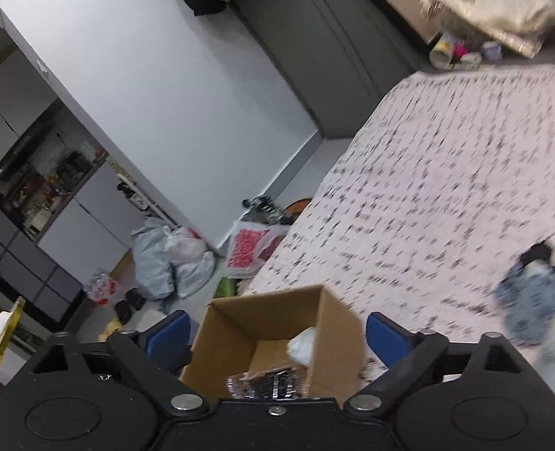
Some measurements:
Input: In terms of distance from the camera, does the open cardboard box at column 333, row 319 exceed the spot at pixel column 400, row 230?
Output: No
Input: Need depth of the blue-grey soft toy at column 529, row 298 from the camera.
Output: 7.2in
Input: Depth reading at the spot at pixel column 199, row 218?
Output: 54.8in
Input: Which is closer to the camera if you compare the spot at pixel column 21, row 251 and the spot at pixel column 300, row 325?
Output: The spot at pixel column 300, row 325
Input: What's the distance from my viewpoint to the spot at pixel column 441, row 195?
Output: 13.9in
